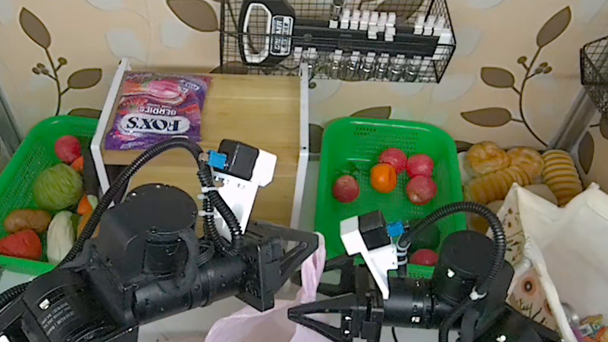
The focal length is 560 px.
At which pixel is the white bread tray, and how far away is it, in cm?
(490, 168), 115.0 cm
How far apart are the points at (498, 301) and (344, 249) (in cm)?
15.5
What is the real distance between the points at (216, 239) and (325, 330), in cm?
20.2
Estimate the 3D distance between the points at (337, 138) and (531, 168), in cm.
40.4
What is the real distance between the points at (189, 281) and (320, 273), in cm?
19.5
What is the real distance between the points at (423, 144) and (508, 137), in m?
0.20
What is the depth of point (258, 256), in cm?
47.5
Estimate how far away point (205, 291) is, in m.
0.48
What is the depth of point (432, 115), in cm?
117.6
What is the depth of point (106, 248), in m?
0.41
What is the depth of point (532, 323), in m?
0.58
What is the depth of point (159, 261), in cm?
41.9
